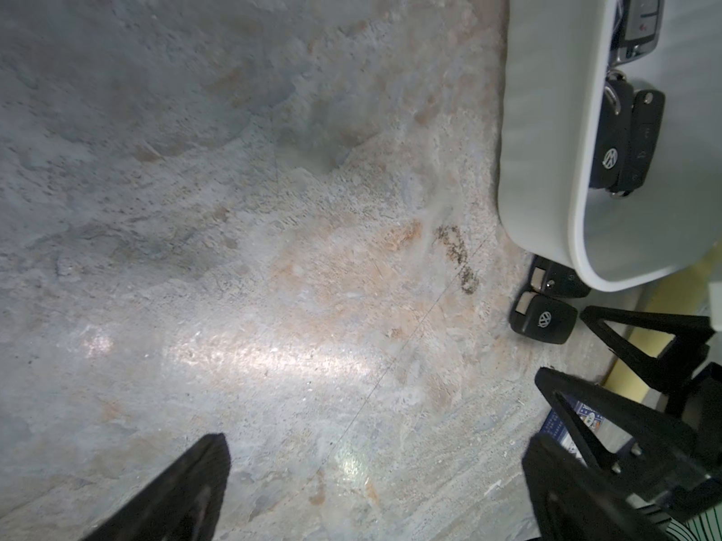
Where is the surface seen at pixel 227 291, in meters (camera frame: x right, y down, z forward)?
(-0.065, 0.010, 0.153)

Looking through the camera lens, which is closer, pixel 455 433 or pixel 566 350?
pixel 455 433

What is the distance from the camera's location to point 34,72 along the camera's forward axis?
0.112 metres

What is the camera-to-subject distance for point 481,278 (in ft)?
0.692

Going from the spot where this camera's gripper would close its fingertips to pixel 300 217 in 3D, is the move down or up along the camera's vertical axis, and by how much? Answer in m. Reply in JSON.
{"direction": "up", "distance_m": 0.077}

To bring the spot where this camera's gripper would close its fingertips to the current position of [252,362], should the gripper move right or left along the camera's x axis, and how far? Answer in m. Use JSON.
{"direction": "left", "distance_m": 0.063}

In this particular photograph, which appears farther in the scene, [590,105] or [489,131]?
[489,131]

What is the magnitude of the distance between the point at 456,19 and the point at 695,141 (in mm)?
185

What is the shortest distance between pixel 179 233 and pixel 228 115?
0.175 feet

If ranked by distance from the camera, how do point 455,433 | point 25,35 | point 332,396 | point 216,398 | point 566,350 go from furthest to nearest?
1. point 566,350
2. point 455,433
3. point 332,396
4. point 216,398
5. point 25,35

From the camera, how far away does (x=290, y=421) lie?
186 millimetres

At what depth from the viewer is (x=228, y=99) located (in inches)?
5.23

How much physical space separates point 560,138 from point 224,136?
149 mm

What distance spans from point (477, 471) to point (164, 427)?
254 mm

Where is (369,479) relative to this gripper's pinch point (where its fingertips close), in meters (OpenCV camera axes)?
(0.003, 0.093, 0.129)

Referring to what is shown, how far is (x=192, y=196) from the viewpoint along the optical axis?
0.138m

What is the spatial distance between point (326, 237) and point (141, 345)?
0.324 feet

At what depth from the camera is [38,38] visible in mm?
110

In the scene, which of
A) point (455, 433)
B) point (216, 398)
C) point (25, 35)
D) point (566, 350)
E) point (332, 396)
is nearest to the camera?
point (25, 35)

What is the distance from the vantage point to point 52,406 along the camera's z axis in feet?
0.458

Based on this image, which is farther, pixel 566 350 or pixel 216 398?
pixel 566 350

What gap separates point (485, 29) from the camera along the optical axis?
0.164 m

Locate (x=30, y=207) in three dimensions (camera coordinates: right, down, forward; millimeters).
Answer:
(-124, -22, 120)

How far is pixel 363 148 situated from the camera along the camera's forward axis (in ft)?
0.520

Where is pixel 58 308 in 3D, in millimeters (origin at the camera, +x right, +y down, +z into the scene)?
(-125, 15, 131)

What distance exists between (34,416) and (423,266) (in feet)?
0.656

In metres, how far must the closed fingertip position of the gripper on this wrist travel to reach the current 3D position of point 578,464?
0.055
